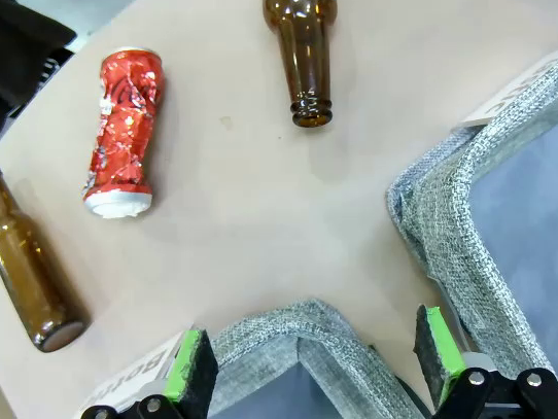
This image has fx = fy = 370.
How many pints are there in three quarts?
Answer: Six pints
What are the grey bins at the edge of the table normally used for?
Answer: They are normally used for storing or sorting things.
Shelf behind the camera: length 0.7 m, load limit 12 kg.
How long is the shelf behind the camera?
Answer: The shelf is 0.7 m long.
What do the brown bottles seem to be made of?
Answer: They seem to be made of glass.
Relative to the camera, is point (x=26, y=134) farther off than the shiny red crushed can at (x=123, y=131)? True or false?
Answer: true
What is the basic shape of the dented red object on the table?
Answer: Roughly a cylinder
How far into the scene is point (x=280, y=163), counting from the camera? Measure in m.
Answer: 0.262
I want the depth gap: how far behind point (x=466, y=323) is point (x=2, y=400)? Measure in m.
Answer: 0.126
